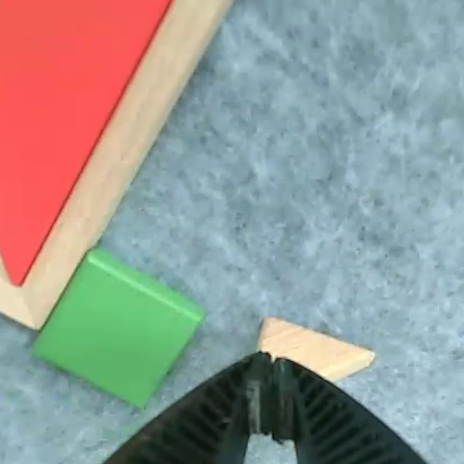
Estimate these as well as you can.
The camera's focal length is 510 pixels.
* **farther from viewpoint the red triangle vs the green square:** green square
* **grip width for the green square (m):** 0.034
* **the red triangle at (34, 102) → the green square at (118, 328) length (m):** 0.060
